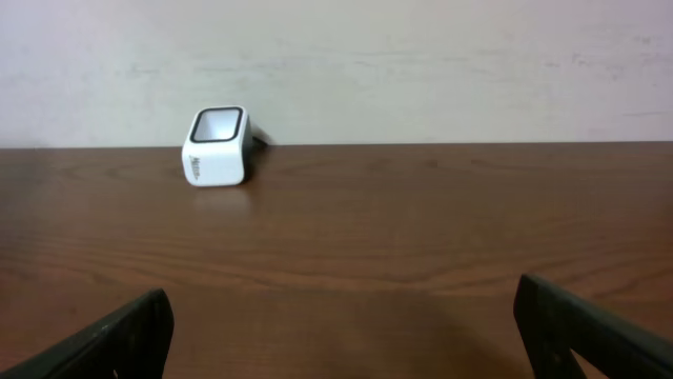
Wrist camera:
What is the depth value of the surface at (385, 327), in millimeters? Roughly 281 millimeters.
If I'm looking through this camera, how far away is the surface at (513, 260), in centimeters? Roughly 33.7 centimeters.
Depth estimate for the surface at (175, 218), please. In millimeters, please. Around 438 millimeters.
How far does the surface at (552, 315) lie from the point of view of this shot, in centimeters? It's 7.9 centimeters away.
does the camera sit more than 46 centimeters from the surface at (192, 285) No
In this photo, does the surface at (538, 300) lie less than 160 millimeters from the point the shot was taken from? Yes
